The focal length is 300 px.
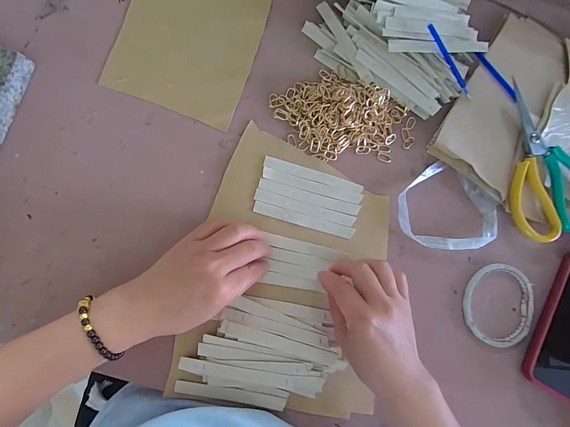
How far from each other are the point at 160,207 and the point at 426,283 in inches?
12.32

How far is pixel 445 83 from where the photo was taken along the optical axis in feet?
1.212

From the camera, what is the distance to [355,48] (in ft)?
1.167

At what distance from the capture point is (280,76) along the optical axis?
1.176 feet

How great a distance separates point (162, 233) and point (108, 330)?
110 millimetres

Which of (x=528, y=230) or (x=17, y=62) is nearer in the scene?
(x=17, y=62)

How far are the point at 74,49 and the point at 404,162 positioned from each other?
1.293ft

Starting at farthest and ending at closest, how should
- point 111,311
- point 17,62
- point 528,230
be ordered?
point 528,230 → point 17,62 → point 111,311

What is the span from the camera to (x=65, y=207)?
1.020 ft

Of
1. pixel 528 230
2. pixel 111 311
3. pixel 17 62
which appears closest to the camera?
pixel 111 311

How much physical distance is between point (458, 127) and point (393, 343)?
26.2cm

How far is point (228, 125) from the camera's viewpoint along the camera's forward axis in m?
0.342

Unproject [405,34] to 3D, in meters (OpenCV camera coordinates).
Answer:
(0.133, -0.198, 0.339)

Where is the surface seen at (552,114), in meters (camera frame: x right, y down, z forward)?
(0.322, -0.119, 0.374)

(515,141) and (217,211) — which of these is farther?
(515,141)

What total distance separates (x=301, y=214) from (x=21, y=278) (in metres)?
0.294

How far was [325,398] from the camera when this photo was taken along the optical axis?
0.326 metres

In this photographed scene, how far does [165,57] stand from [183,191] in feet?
0.497

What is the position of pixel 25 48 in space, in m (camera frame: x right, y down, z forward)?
(-0.276, -0.176, 0.320)

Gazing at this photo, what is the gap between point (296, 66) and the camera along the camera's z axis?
1.187ft

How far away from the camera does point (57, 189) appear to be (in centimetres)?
31.1

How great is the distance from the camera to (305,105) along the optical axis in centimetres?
34.8

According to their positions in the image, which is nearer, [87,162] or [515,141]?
[87,162]
